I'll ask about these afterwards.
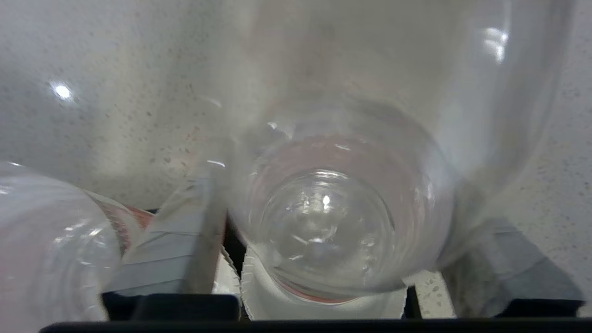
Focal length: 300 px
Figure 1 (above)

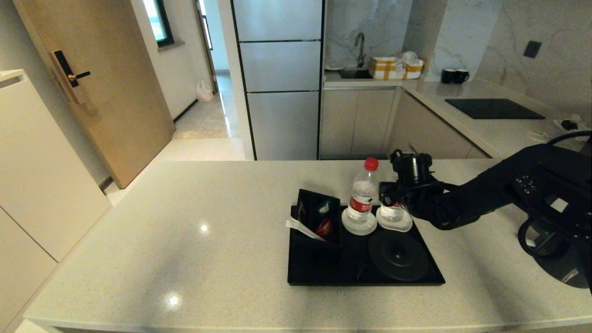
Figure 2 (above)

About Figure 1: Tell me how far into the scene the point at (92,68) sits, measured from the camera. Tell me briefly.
Estimated at 21.3 centimetres.

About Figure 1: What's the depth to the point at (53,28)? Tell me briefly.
About 21.4 centimetres.

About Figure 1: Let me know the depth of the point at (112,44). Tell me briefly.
I'd say 21.6 centimetres.

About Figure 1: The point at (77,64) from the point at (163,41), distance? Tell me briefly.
Roughly 6.3 centimetres in a straight line.

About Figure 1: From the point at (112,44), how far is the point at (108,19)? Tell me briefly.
Estimated: 2.1 centimetres.

